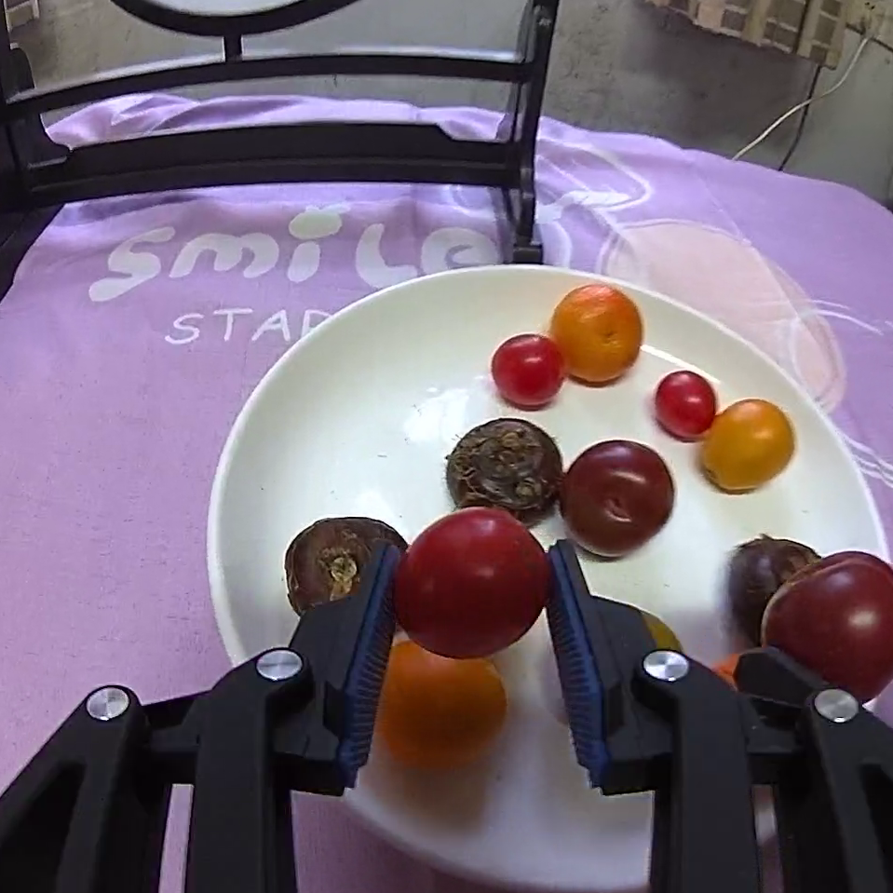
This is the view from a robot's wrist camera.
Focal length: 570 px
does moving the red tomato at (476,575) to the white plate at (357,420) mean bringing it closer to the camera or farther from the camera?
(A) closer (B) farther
(B)
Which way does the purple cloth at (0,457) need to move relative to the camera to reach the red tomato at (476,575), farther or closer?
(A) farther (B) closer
(B)
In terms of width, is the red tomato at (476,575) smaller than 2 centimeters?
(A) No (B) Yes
(A)
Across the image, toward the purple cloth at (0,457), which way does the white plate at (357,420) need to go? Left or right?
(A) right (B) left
(B)
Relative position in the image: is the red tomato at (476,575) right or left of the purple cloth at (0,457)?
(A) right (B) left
(A)
